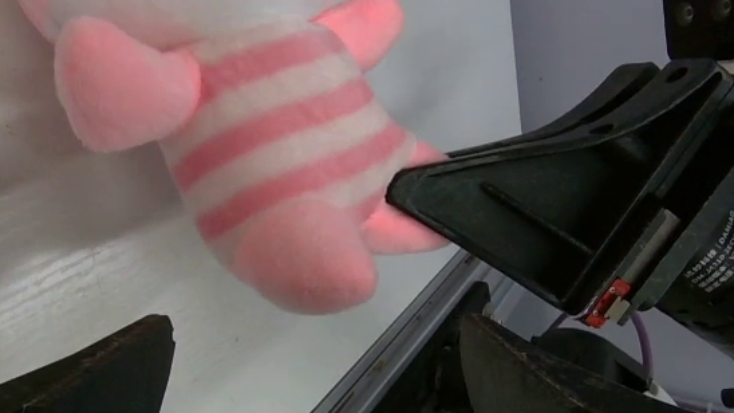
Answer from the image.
Question: Is the pink-striped toy at pixel (214, 48) located at the right of the gripper, in this picture? (Y/N)
Answer: N

Question: From the fingertips, how far forward (along the gripper axis) is the pink-striped toy at pixel (214, 48) in m? Digits only.
Answer: 0.063

